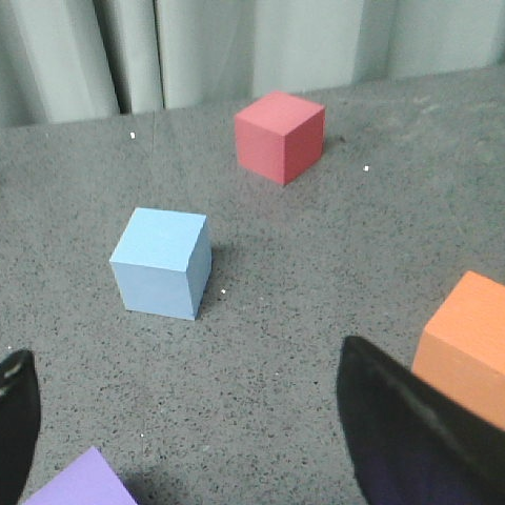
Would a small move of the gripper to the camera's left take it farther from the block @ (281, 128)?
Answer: yes
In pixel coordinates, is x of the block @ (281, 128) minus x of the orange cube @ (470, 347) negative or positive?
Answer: negative
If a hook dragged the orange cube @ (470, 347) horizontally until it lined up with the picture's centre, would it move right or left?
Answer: left
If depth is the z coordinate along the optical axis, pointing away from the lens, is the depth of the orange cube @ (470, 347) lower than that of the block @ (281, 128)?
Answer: yes
